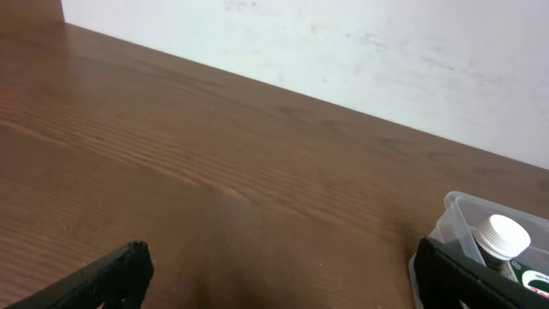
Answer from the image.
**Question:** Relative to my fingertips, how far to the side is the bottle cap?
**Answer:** 17.3 cm to the right to line up with the bottle cap.

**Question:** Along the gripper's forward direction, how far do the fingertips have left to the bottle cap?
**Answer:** The bottle cap: 9.0 cm.

